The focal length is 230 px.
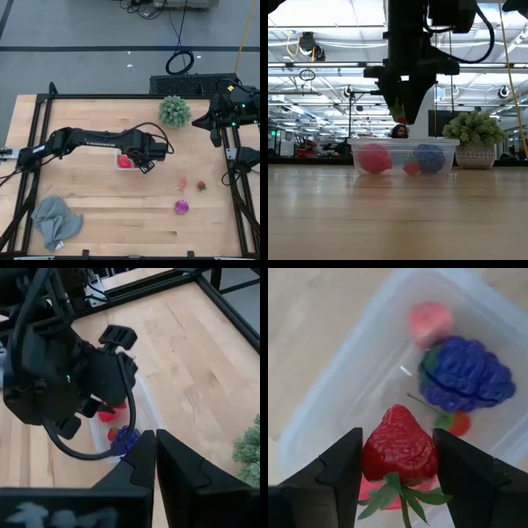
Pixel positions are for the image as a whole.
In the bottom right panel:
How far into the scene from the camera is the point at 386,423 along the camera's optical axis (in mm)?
97

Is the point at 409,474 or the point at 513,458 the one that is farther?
the point at 513,458

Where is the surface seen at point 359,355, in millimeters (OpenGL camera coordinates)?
(-32, 35, -189)

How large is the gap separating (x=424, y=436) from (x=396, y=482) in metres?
0.022

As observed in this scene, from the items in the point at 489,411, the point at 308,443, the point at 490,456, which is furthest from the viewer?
the point at 308,443

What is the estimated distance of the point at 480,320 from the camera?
0.574 ft

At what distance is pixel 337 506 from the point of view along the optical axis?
60 mm

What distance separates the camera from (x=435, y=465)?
0.091 m

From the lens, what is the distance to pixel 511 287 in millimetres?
169

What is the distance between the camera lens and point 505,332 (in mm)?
174

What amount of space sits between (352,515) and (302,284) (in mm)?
187

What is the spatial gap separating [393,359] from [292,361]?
0.092 metres

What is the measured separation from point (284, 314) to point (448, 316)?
0.140m

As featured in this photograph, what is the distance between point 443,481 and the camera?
0.312 feet

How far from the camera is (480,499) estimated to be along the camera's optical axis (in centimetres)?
6.8

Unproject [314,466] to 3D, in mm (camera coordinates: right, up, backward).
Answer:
(-25, -20, -67)

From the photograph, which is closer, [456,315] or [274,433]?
[456,315]
